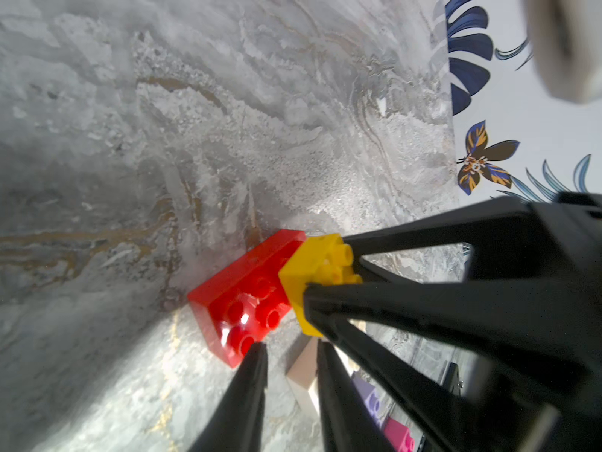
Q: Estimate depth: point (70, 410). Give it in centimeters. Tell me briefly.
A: Point (70, 410) lies at roughly 8.2 cm from the camera.
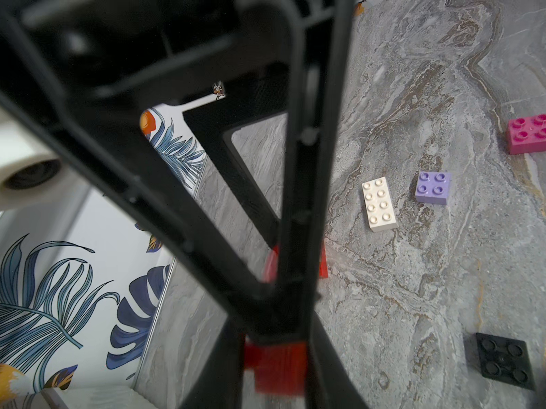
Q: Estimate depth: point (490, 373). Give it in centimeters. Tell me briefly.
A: Point (490, 373) lies at roughly 19.8 cm from the camera.
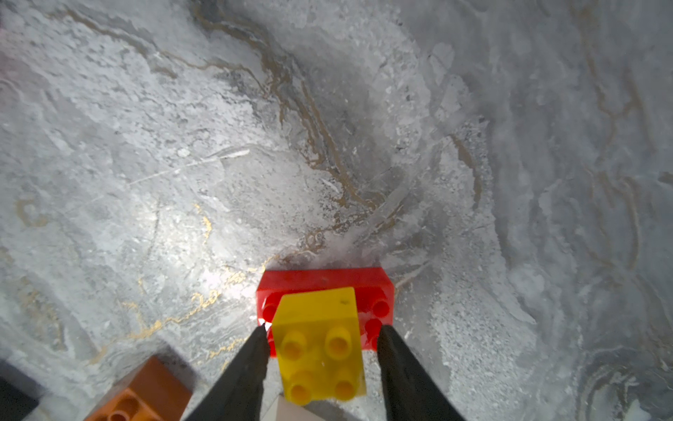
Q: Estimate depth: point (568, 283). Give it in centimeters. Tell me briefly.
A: Point (568, 283) lies at roughly 13.9 cm from the camera.
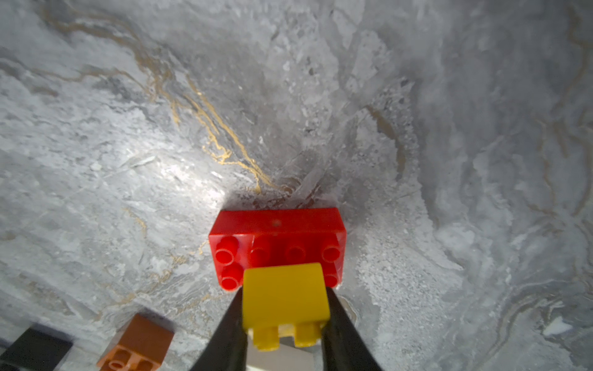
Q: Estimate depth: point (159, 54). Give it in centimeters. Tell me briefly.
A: Point (159, 54) lies at roughly 8.1 cm from the camera.
